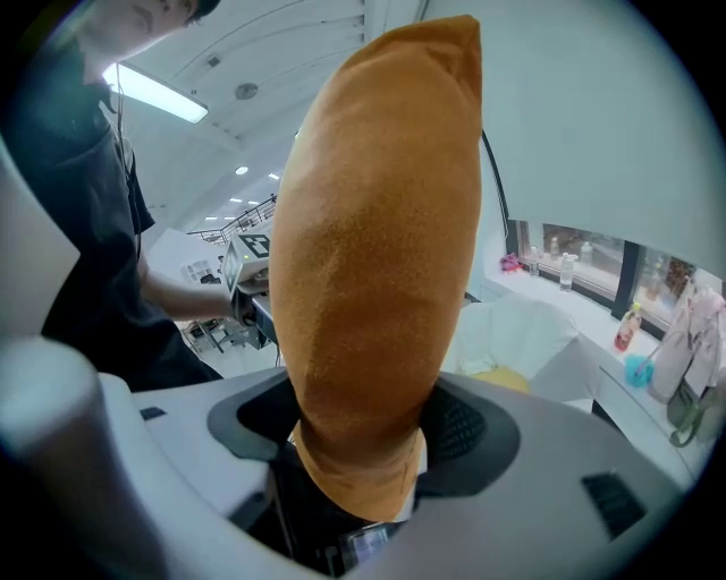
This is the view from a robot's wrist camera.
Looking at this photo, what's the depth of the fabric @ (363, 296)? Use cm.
5
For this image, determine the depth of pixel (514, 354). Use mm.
665
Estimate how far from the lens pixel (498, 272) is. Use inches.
47
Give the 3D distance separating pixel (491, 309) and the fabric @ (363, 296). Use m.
1.08
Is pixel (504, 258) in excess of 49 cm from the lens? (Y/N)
Y
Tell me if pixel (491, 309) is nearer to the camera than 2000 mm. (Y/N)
Y
